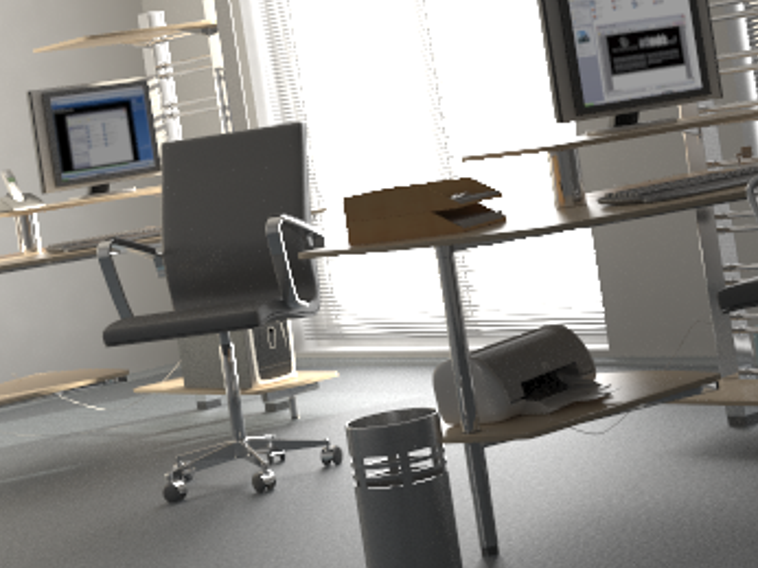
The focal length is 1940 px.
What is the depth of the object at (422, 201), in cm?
460.3
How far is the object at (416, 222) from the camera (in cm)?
460.3
